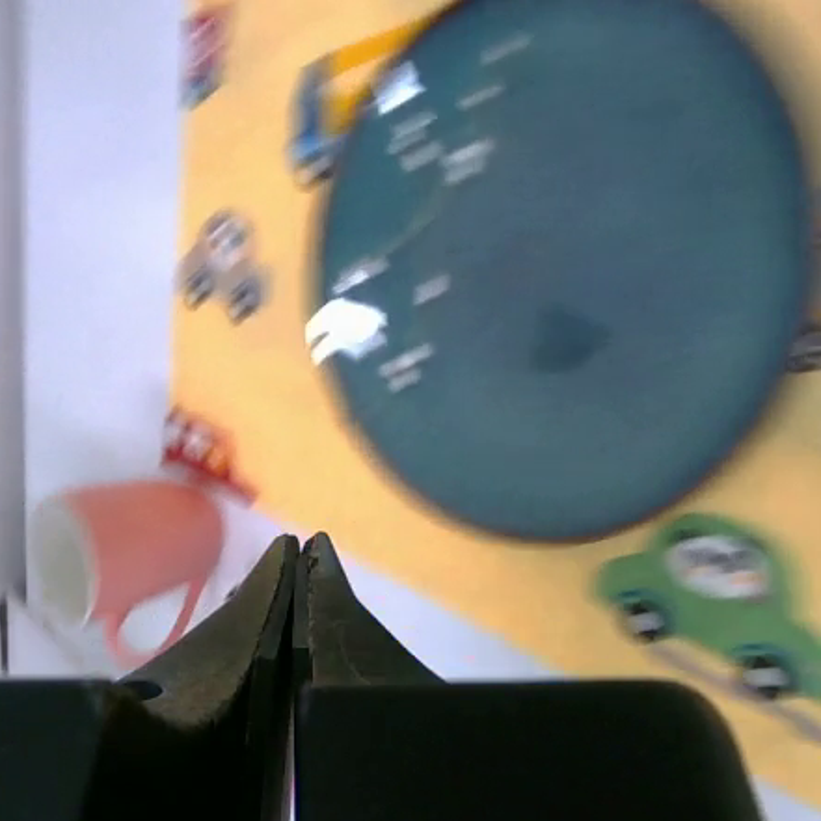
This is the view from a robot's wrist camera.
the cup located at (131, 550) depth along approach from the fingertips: 5.9in
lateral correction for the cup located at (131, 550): left
